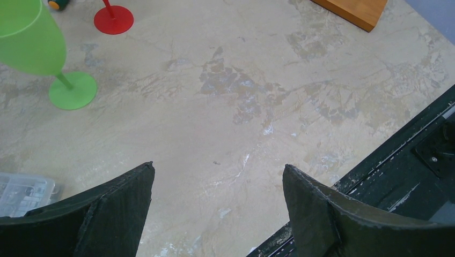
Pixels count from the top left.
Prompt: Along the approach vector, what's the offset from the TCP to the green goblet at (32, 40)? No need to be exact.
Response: 16 centimetres

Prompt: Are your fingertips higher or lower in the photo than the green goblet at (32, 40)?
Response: lower

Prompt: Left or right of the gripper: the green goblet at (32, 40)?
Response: left

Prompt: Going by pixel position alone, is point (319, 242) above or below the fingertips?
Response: below

